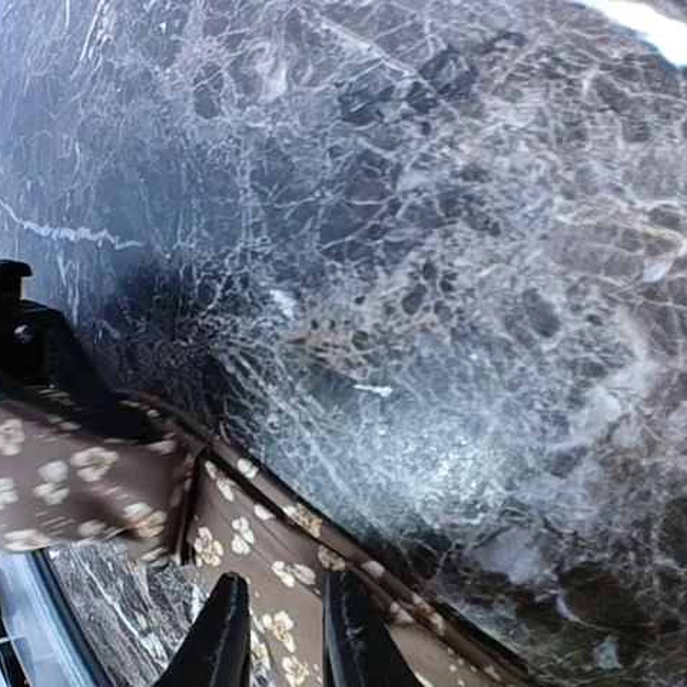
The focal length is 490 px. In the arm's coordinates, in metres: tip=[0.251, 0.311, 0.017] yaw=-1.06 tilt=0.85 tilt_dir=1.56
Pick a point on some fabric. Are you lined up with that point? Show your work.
Fabric: pixel (46, 485)
Going straight down, the gripper lands at: (316, 577)
Offset right in the image ≈ -0.055 m
Offset up in the image ≈ 0.016 m
Image right, in the arm's axes = (cos(yaw), sin(yaw)) = (cos(-1.06), sin(-1.06)) = (0.489, -0.872)
Image up, in the arm's axes = (-sin(yaw), cos(yaw)) = (0.872, 0.489)
Move = offset right * image right + offset up * image up = -0.055 * (0.489, -0.872) + 0.016 * (0.872, 0.489) = (-0.013, 0.056) m
Target = tip + move = (0.251, 0.311) + (-0.013, 0.056) = (0.238, 0.367) m
Distance to move = sqrt((-0.013)^2 + 0.056^2) = 0.057 m
Lined up (within 0.02 m)? 0.057 >= 0.02, so no
